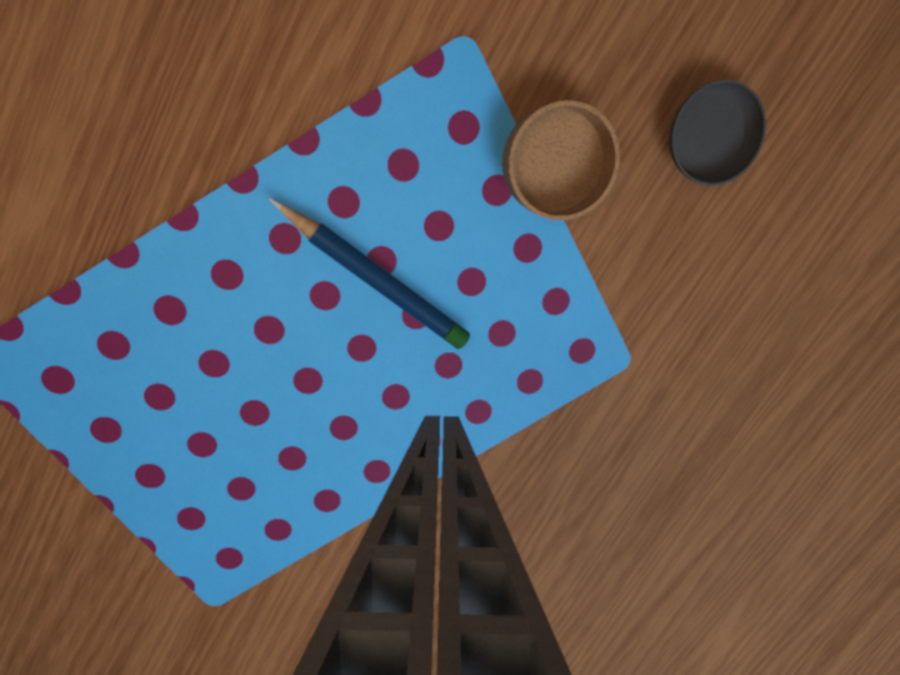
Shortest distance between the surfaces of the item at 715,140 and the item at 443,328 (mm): 150
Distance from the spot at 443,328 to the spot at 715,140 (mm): 189
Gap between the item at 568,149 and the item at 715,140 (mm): 33
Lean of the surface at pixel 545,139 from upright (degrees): 90
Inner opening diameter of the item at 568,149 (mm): 56
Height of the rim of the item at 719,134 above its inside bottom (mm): 10
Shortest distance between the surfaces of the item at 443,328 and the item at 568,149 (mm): 76
